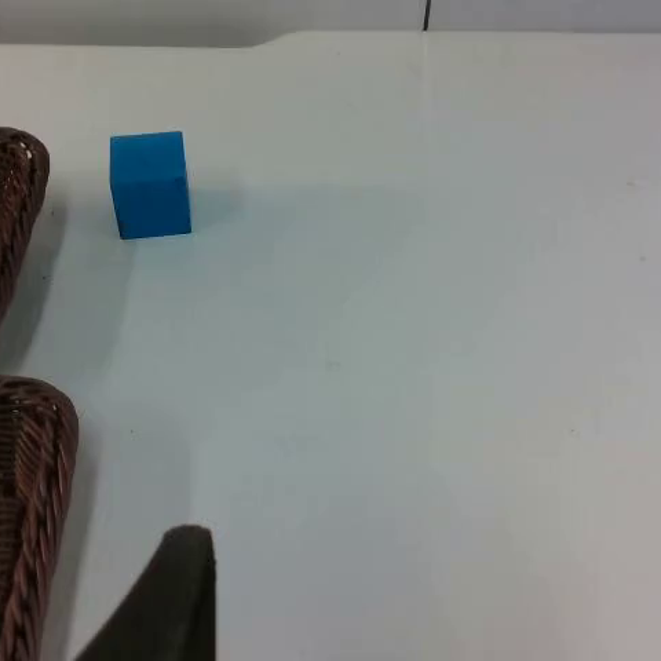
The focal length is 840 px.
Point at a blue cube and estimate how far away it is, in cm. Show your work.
Pixel: (150, 183)
Edge pixels: (144, 134), (154, 236)
Apparent size = sqrt((154 - 144)**2 + (236 - 134)**2) = 102 px
Real size ~ 6.7 cm
Depth = focal length * real size / apparent size = 840 * 6.7 / 102 = 55.2 cm
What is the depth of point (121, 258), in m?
0.563
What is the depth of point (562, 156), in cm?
61.4
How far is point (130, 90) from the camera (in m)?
0.692
